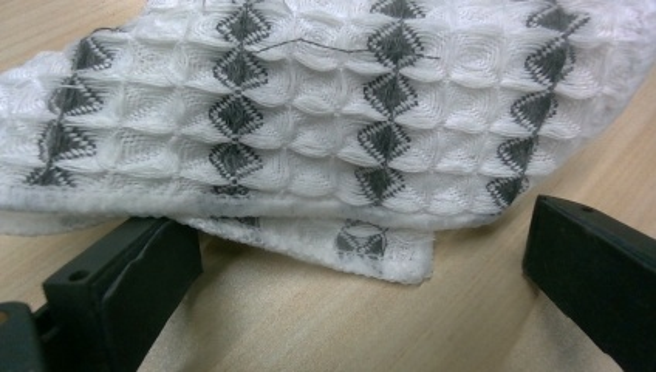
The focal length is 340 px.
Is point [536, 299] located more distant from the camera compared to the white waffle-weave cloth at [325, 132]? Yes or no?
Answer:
yes
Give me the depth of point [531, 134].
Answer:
It's roughly 7.2 centimeters from the lens.
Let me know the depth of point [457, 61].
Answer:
Maybe 6.9 centimeters.
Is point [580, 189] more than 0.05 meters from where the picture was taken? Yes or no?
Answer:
yes
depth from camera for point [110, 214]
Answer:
7.1 centimeters or so.
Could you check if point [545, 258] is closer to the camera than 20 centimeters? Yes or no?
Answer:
yes
